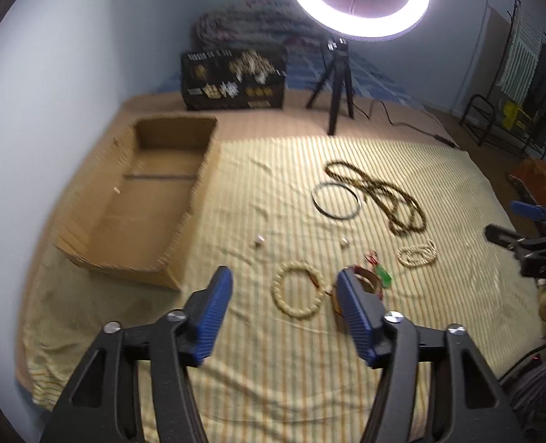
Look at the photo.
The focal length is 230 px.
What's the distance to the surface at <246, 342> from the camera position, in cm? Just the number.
20.2
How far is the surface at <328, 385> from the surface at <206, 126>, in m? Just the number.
0.383
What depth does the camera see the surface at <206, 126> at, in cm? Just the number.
33.1
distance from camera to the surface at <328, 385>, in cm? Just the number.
17.5
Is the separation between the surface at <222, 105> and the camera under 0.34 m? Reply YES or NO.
NO
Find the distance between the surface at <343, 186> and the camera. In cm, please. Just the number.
33.0
